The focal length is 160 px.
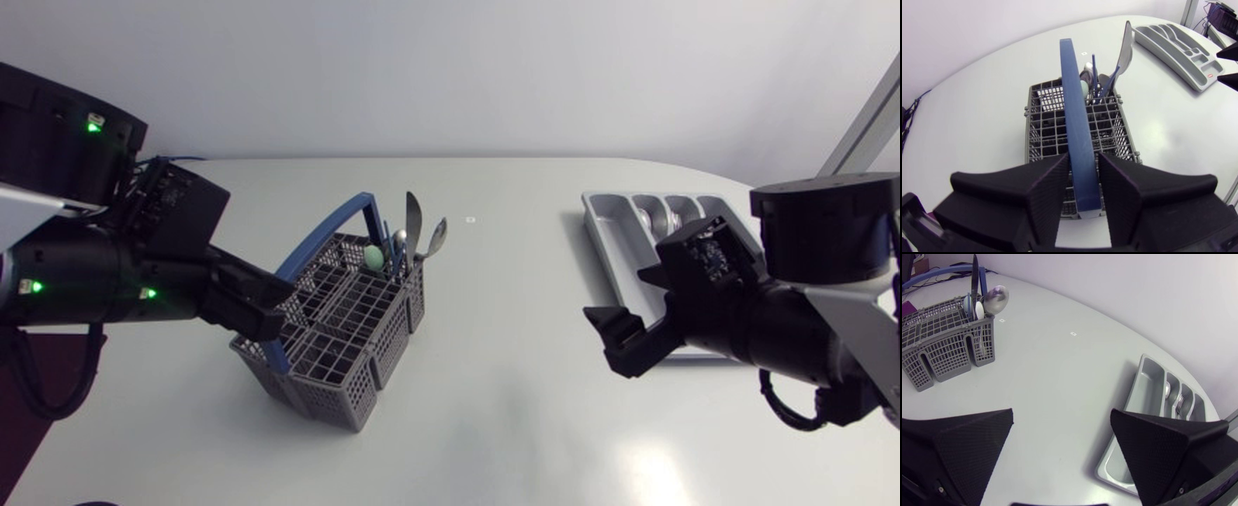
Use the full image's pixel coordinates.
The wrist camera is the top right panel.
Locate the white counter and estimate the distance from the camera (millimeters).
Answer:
(971, 105), 437 millimeters

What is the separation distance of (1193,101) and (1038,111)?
43.2 cm

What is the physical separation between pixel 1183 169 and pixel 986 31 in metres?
0.801

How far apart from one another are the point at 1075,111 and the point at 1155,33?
1.962ft

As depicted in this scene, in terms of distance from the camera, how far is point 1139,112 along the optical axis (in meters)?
0.364

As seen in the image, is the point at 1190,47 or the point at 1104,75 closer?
the point at 1104,75

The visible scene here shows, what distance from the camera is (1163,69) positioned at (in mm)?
437

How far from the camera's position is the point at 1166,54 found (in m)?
0.412

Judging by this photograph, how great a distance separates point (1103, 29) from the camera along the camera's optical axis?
59.3cm

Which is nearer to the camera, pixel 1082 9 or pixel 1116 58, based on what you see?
pixel 1116 58

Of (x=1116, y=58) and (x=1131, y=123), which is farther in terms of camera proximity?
(x=1116, y=58)

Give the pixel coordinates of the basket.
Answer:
[1049, 133]

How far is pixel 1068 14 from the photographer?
0.609m

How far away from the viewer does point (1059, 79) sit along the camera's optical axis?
0.275 metres

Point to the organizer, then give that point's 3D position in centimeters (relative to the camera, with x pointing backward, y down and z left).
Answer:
(1174, 46), at (-43.1, -28.8, -37.5)

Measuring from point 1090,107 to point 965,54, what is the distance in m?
0.629

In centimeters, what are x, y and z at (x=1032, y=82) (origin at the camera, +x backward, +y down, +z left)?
(-45.1, -12.6, 11.3)

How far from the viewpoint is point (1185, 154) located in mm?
293

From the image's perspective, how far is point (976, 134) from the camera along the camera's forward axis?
379 millimetres

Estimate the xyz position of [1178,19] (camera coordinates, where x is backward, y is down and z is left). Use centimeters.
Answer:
(-88.2, -90.3, -91.6)
